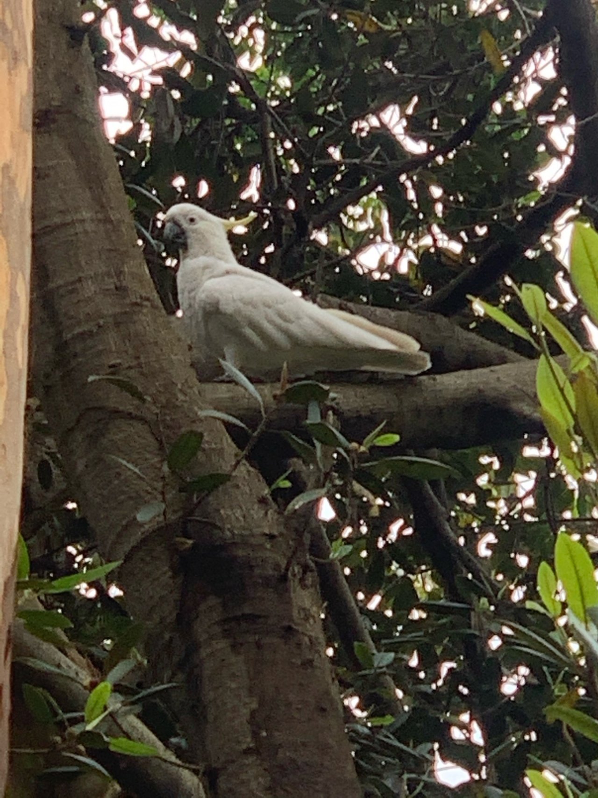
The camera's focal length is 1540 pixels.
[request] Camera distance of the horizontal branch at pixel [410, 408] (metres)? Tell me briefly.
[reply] The horizontal branch at pixel [410, 408] lies at roughly 2.323 metres from the camera.
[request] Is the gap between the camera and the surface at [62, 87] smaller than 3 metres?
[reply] yes
